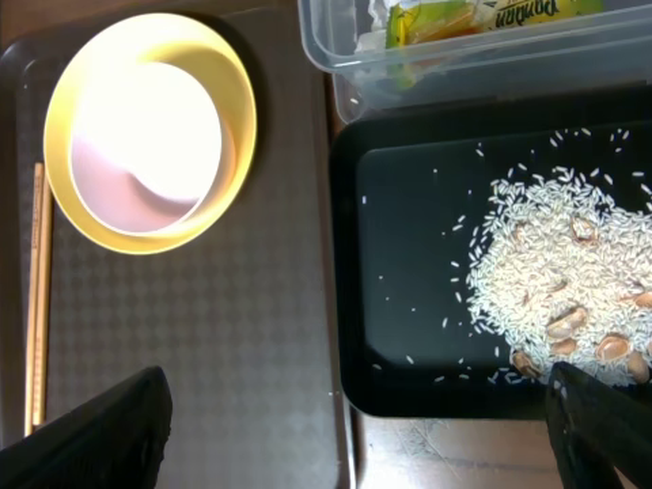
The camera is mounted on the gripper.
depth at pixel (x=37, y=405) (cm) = 38
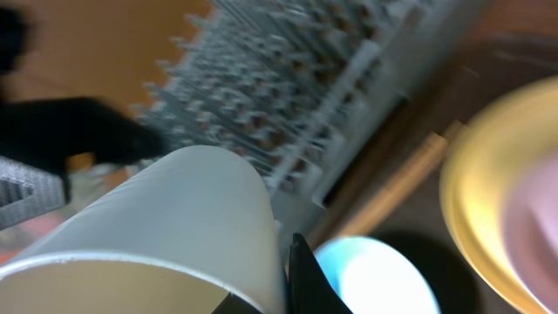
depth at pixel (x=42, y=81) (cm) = 54
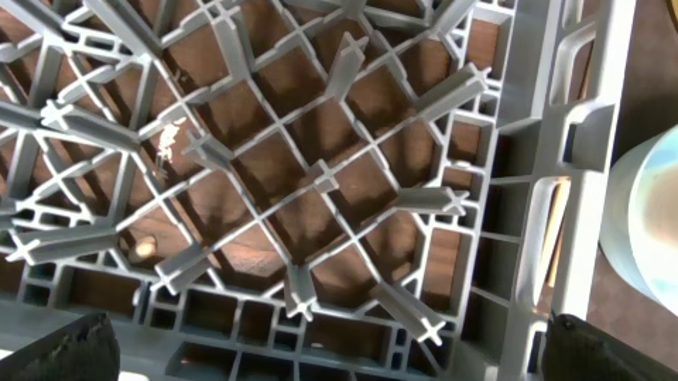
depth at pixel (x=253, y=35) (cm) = 27
